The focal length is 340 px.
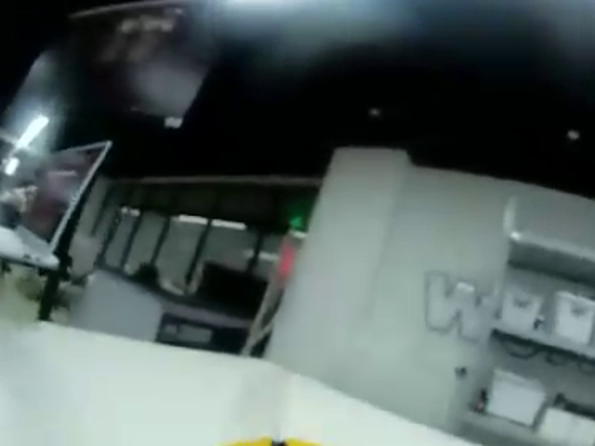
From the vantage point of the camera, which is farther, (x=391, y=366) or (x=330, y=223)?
(x=330, y=223)

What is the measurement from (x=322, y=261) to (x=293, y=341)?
0.72 meters

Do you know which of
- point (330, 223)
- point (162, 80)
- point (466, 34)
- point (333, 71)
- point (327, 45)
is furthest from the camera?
point (330, 223)

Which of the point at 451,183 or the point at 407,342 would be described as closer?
the point at 407,342

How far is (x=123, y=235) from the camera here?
5.02 m

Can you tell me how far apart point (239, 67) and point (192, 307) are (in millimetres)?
2198

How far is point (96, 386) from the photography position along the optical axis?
36.8 cm

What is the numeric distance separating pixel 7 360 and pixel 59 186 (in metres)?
0.42

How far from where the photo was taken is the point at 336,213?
3.00m

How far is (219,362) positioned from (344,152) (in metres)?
2.71

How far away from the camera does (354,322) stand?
2559mm

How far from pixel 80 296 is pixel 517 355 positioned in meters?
3.67

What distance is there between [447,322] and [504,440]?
1070 mm

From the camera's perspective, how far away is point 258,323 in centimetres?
280.2

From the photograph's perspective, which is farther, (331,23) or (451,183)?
(451,183)

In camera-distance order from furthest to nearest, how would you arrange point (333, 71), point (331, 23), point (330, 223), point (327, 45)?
point (330, 223)
point (333, 71)
point (327, 45)
point (331, 23)

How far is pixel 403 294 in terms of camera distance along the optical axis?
8.847 feet

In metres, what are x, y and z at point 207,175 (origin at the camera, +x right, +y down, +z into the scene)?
(-1.273, -0.713, 4.719)

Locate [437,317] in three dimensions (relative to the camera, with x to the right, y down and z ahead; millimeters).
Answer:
(1145, 719, 2501)

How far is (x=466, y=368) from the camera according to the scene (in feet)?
7.29

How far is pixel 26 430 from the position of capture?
191 mm

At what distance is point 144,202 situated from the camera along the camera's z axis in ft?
16.80

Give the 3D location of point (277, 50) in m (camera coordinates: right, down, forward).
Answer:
(-0.137, -1.467, 2.589)
